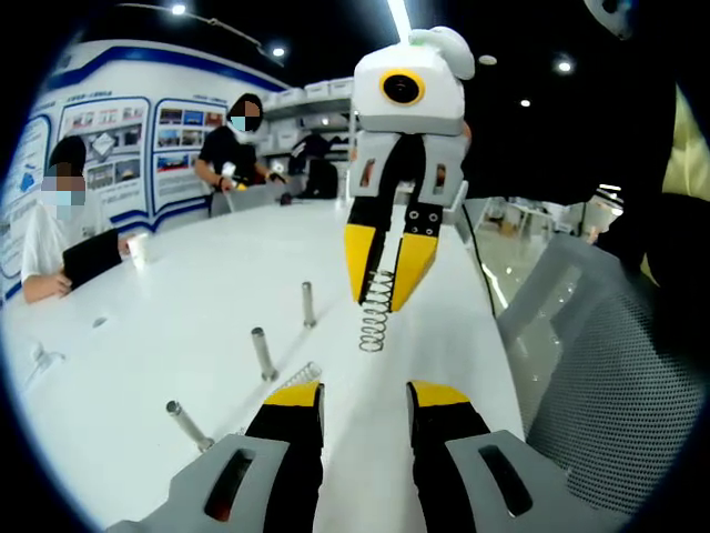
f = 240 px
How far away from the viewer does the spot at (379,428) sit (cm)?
I'd say 16.2cm.

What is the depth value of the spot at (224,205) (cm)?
Around 126.0cm.

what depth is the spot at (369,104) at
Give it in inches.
The camera is 5.1in from the spot at (369,104).

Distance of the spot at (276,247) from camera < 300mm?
no

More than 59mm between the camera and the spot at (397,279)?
yes

